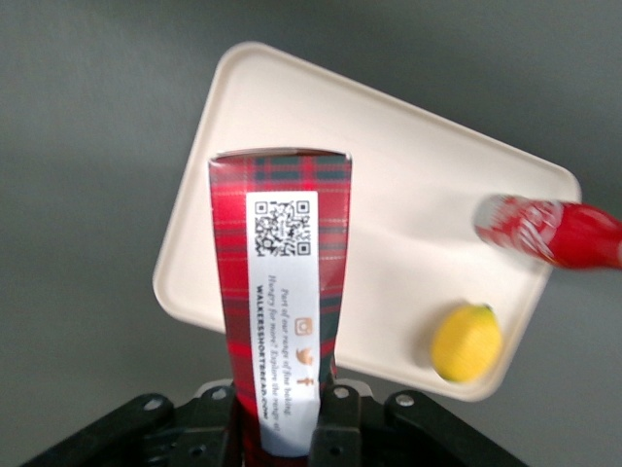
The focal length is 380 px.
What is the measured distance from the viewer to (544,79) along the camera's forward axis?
37.1 centimetres

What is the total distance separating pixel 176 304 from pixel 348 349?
0.184 meters

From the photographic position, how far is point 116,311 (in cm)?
37.3

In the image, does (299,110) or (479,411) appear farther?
(479,411)

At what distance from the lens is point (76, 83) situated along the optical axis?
33.3 centimetres

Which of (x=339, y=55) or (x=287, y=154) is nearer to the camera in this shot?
(x=287, y=154)

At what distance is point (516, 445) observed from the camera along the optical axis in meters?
0.447

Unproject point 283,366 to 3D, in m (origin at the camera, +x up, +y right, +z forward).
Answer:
(-0.035, -0.008, 0.102)

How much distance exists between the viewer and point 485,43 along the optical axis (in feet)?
1.180

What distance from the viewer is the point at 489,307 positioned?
384 mm

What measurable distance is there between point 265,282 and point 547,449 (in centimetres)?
52.1

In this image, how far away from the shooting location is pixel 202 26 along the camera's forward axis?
33.5 cm

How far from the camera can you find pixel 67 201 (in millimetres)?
350

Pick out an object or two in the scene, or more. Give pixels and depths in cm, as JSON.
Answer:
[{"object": "cream tray", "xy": [408, 195], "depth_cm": 37.6}, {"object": "red cookie box", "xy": [283, 293], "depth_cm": 9.8}]

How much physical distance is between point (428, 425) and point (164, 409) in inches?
2.98

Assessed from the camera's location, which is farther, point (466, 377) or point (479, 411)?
point (479, 411)

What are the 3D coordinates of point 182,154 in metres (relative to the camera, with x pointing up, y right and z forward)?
(0.079, -0.123, 0.352)

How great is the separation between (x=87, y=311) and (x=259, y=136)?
24.1 centimetres
